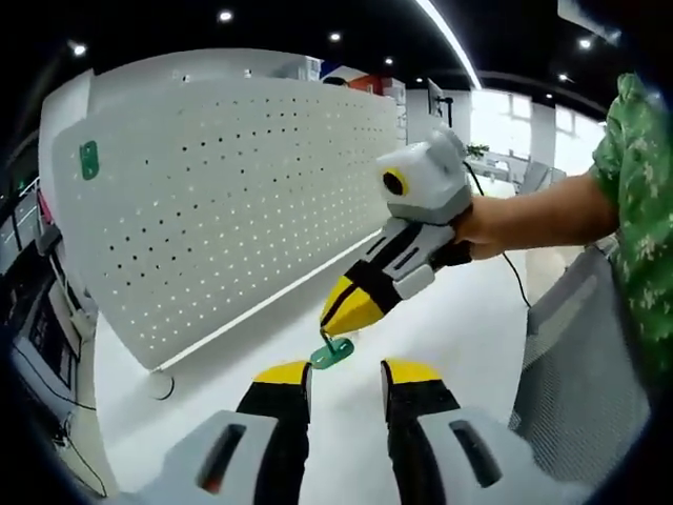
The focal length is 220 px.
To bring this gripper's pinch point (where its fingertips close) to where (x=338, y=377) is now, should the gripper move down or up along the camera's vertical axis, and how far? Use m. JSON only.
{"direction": "down", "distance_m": 0.102}

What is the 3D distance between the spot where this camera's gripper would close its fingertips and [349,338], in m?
0.20

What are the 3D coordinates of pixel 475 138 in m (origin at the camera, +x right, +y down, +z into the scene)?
(3.179, -2.828, 4.036)

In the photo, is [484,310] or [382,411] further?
[484,310]

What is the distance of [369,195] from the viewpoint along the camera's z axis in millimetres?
522

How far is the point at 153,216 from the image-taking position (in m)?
0.19

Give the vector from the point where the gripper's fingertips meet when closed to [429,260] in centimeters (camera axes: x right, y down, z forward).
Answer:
(7.1, -4.8, 4.0)

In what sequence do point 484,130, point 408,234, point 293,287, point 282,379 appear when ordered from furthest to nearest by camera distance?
1. point 484,130
2. point 293,287
3. point 408,234
4. point 282,379

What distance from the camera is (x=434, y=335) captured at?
299 millimetres

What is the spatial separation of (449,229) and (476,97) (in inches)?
237.67

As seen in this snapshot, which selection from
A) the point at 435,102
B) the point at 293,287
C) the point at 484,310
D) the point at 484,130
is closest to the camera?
the point at 484,310

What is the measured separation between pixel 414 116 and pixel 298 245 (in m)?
5.69

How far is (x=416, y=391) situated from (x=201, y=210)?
11.64 inches

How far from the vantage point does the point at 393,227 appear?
0.21 metres

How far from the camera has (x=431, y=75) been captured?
11.694 ft

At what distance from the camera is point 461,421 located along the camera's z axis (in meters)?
0.05

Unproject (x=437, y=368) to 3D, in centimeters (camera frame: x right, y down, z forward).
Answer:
(12.7, 14.8, 24.9)

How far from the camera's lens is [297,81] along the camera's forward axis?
27.2 centimetres

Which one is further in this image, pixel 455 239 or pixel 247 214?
pixel 247 214

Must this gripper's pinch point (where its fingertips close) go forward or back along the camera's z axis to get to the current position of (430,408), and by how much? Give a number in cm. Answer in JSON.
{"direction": "back", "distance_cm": 6.3}

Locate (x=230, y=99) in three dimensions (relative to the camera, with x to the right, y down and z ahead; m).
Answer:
(-0.148, -0.210, 0.212)

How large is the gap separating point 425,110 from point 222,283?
5.83m

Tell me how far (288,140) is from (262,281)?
23.6 cm

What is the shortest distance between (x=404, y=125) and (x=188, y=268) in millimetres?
5055

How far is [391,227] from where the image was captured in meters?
0.21

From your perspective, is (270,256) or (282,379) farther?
(270,256)

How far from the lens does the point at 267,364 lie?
10.64 inches
